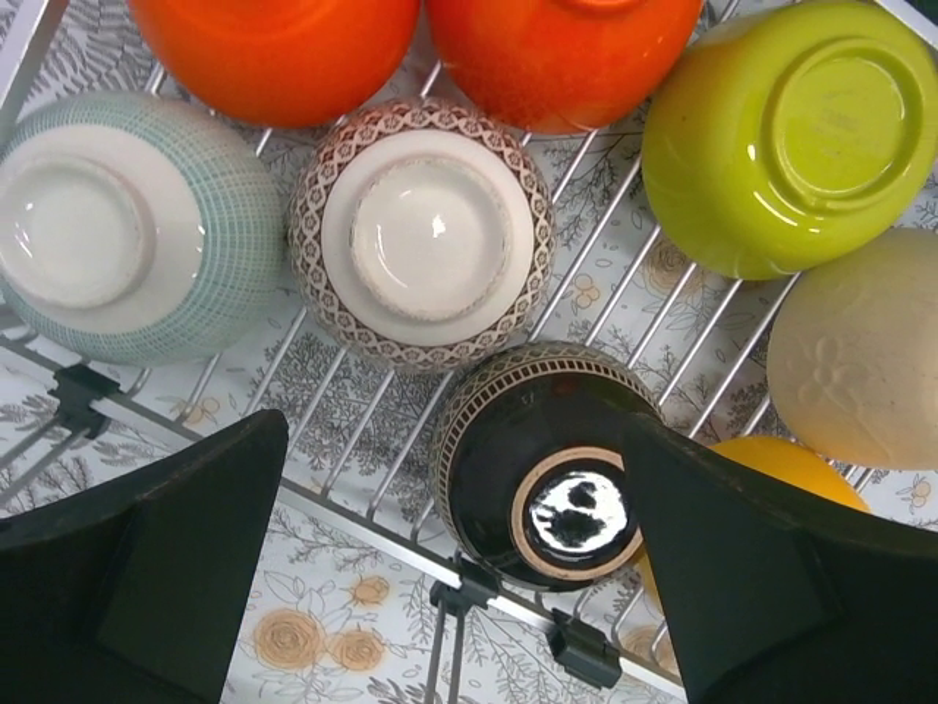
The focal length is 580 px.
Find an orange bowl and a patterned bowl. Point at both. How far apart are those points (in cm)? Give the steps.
Orange bowl: pixel (271, 62), depth ≈ 19.3 cm
Patterned bowl: pixel (141, 219), depth ≈ 18.2 cm
Difference in the image plane ≈ 6.8 cm
Depth difference = 19.3 - 18.2 = 1.1 cm
Distance = √(difference in the image plane² + depth difference²) = √(6.8² + 1.1²) = 6.9 cm
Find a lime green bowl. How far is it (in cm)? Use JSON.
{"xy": [789, 147], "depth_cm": 20.1}
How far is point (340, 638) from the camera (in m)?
0.328
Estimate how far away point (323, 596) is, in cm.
32.3
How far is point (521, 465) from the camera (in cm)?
21.1
